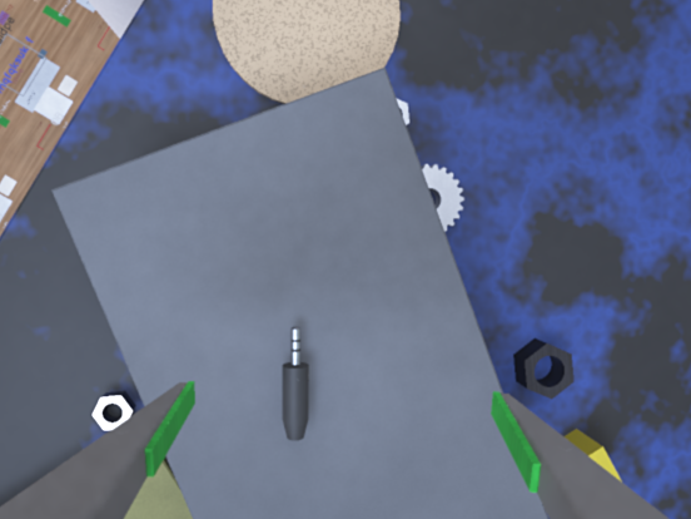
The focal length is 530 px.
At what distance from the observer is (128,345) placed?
19.1 cm

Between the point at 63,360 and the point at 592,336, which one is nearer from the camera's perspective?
the point at 63,360

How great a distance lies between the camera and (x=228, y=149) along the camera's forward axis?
0.628 ft

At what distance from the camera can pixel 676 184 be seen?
0.977 feet

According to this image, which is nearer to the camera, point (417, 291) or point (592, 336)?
point (417, 291)

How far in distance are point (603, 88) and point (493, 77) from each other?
61 millimetres

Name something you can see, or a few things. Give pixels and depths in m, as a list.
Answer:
- plug (294,390): 0.191 m
- box (364,311): 0.202 m
- coaster (304,18): 0.261 m
- nut (107,416): 0.261 m

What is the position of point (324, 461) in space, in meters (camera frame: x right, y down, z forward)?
(-0.008, 0.077, 0.204)

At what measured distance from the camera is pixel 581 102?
28.7cm

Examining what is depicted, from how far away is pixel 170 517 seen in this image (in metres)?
0.246

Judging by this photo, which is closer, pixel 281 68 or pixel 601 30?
pixel 281 68

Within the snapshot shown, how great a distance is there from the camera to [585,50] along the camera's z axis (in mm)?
286

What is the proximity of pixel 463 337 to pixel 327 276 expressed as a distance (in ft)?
0.191

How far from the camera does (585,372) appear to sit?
29.8cm

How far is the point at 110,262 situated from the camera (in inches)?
7.42

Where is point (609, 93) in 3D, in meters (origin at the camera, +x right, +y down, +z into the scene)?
(0.141, -0.089, 0.289)

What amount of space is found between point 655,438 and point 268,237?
0.254 m

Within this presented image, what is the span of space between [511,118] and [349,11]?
0.100 meters
